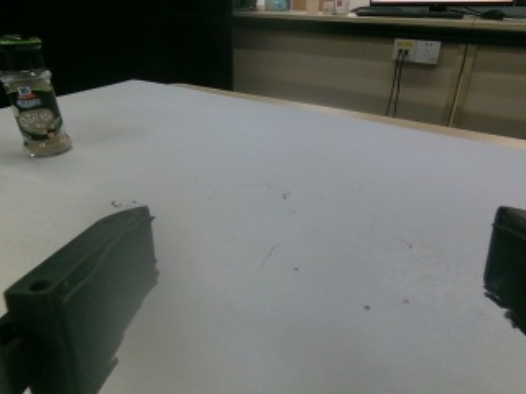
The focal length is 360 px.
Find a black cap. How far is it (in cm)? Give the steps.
Pixel: (15, 50)
Edge pixels: (15, 35), (15, 69)
Size in pixels = 69 - 35 = 34 px
Real size: about 3.0 cm
Distance from the camera = focal length * real size / size in pixels = 360 * 3.0 / 34 = 31.8 cm
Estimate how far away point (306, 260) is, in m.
0.218
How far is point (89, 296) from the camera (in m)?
0.064
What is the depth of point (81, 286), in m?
0.062
